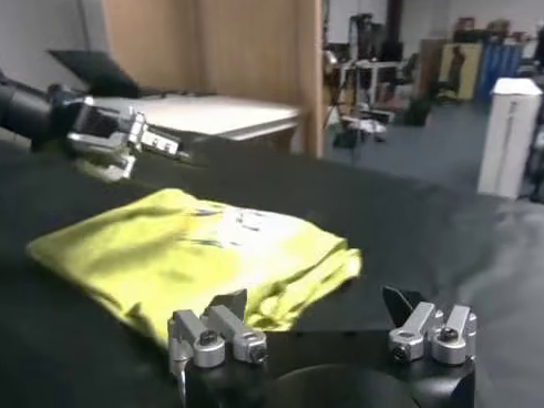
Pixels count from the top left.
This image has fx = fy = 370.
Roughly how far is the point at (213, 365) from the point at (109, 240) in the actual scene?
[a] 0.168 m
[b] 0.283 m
b

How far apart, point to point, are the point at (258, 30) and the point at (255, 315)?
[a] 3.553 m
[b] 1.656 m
b

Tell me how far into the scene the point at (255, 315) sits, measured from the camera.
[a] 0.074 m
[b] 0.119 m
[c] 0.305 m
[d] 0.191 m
c

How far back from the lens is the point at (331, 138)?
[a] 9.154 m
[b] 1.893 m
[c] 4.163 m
c

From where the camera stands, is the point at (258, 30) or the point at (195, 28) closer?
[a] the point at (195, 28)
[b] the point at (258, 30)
b

